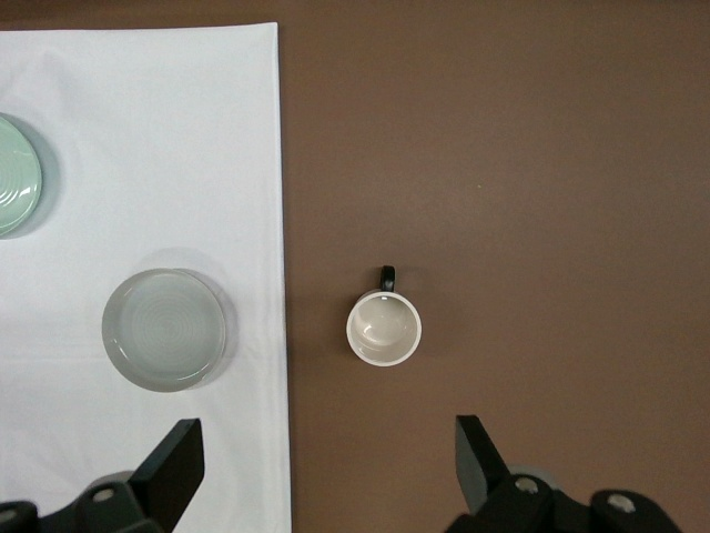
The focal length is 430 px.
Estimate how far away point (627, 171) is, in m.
0.603
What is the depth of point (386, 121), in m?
0.612
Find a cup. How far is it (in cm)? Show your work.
Position in the image: (383, 328)
Opposite edges: (348, 338), (411, 304)
Apparent size = sqrt((411 - 348)**2 + (338 - 304)**2) = 72 px
Physical size ~ 10.0 cm
Depth = focal length * physical size / apparent size = 430 * 10.0 / 72 = 59.7 cm
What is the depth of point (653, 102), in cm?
59.6
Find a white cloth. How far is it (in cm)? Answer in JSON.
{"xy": [151, 124], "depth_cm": 62.4}
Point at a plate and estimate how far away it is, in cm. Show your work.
Position in the image: (163, 328)
Opposite edges: (102, 330), (224, 330)
Apparent size = 224 - 102 = 122 px
Physical size ~ 18.3 cm
Depth = focal length * physical size / apparent size = 430 * 18.3 / 122 = 64.5 cm
